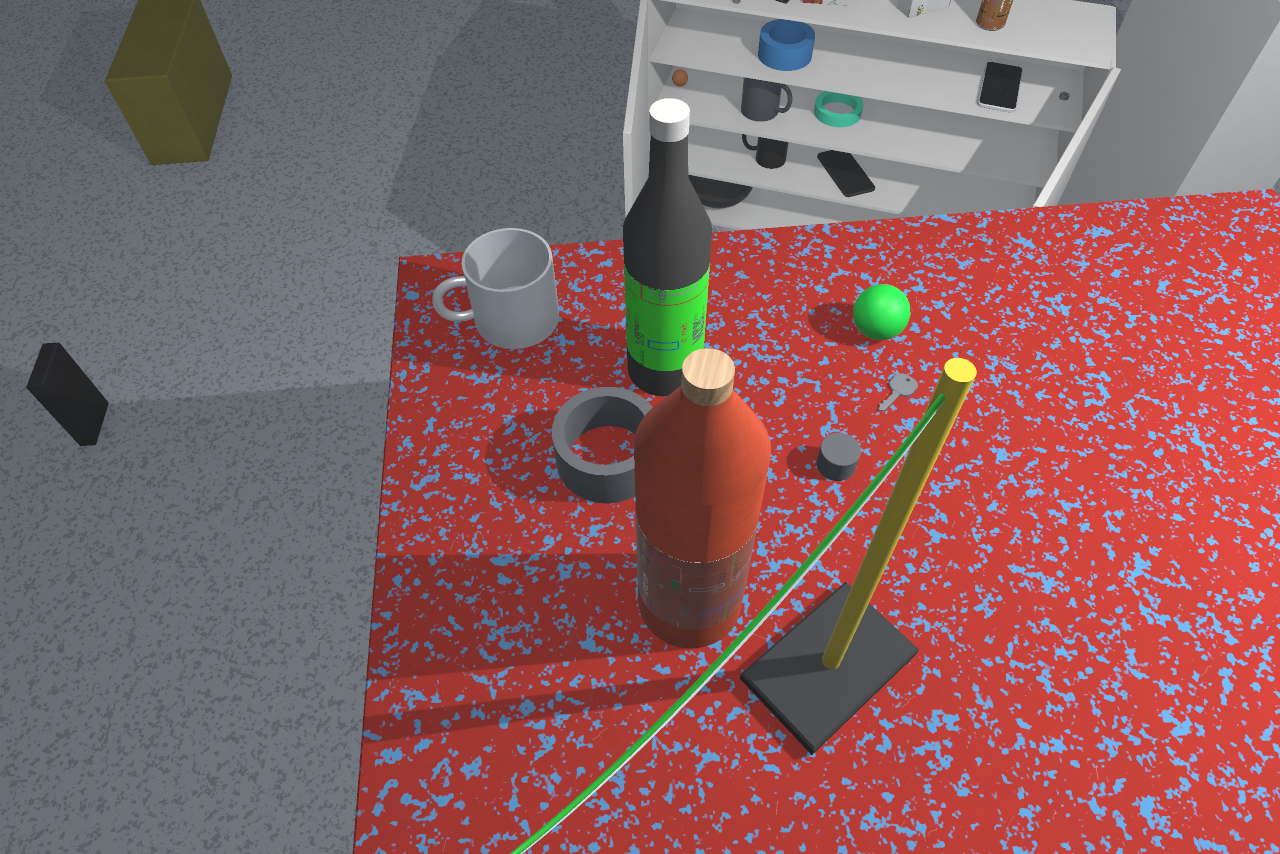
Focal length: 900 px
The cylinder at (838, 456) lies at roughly 81.5 cm from the camera.
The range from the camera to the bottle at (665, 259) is 73.9 cm.
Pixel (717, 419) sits 52.4 cm from the camera.
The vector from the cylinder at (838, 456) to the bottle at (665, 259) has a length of 24.2 cm.
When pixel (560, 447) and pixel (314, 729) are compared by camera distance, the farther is pixel (314, 729).
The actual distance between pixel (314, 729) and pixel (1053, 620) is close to 132.6 cm.
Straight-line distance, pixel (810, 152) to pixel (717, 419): 174.0 cm.
